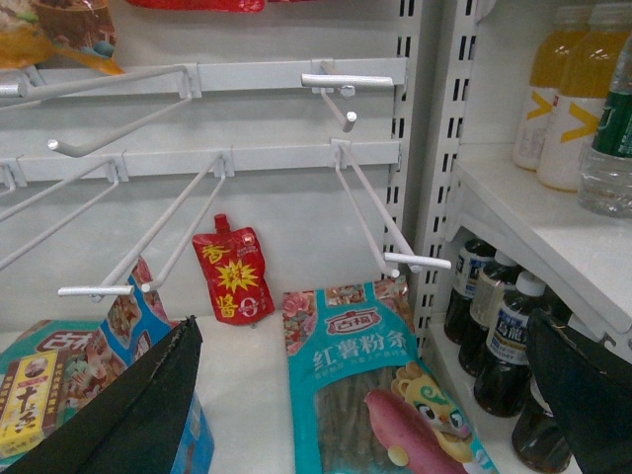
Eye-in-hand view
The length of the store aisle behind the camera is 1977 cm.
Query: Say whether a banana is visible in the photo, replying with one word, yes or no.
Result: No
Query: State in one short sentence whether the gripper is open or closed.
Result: The gripper is open.
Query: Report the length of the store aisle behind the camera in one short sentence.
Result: The store aisle behind the camera is 1977 cm long.
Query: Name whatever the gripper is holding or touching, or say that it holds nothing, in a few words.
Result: Nothing
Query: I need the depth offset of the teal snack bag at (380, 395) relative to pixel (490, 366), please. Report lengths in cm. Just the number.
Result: -7.4
